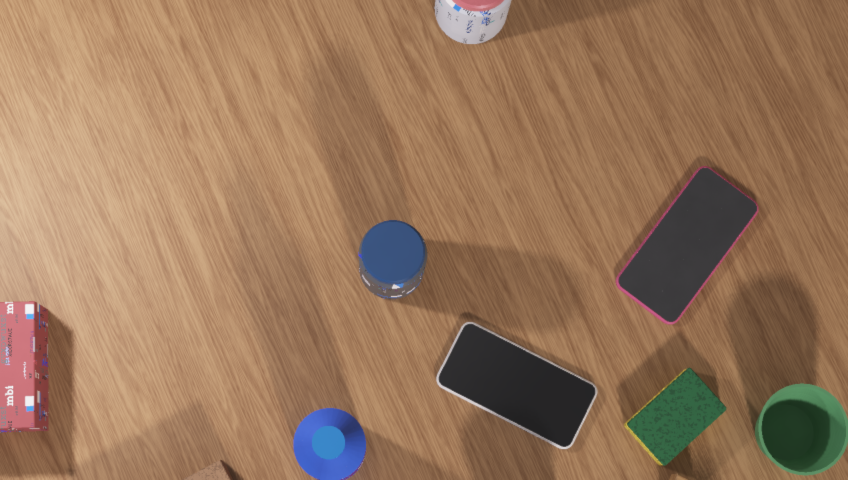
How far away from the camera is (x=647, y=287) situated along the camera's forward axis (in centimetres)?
175.0

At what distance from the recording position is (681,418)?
1712mm

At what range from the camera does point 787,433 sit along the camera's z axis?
1.736 meters

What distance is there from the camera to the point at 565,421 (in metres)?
1.727

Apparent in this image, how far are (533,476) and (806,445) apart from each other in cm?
27.6

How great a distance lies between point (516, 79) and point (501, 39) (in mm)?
45

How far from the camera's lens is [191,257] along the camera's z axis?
5.734 feet

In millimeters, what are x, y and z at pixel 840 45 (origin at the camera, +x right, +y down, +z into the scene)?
(434, -203, 1803)

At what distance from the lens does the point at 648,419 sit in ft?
5.614

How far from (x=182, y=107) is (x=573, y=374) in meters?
0.482

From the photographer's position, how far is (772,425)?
173.7 cm

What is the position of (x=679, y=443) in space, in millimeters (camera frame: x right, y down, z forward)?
(253, 201, 1709)

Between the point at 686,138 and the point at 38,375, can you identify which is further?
the point at 686,138

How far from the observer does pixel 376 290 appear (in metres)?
1.700

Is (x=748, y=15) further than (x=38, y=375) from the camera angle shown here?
Yes

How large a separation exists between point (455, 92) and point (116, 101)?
34.8cm
